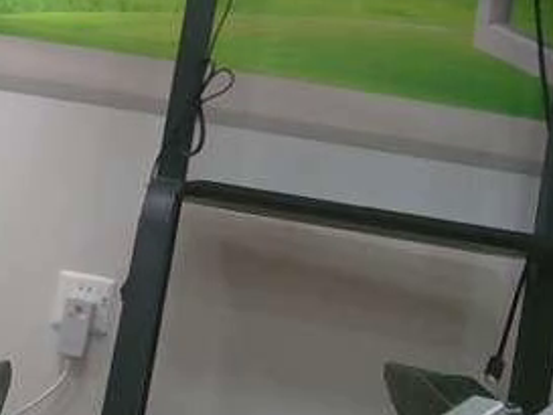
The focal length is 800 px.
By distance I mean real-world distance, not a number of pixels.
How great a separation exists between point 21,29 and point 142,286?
48.7 centimetres

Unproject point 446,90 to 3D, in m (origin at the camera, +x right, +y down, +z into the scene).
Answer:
(0.246, -0.174, 1.213)

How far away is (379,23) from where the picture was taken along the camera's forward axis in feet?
3.949

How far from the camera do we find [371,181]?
119.8 centimetres

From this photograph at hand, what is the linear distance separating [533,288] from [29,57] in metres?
0.776

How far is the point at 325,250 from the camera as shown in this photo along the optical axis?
1.189 meters

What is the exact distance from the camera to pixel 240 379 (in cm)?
117.5

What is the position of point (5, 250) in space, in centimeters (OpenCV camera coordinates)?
(-40.3, 6.4, 113.9)

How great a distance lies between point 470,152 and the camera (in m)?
1.215

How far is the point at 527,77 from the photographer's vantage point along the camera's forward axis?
1227 mm

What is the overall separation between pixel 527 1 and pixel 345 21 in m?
0.271

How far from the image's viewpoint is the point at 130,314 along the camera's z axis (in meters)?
0.899

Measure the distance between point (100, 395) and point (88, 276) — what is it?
177 mm

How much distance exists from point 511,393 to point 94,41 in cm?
76.1

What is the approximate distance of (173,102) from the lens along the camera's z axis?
104.3 cm

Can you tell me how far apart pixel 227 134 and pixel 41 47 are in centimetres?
30.8

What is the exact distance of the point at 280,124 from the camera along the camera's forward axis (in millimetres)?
1186

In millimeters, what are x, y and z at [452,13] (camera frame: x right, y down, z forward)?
(257, -289, 1216)
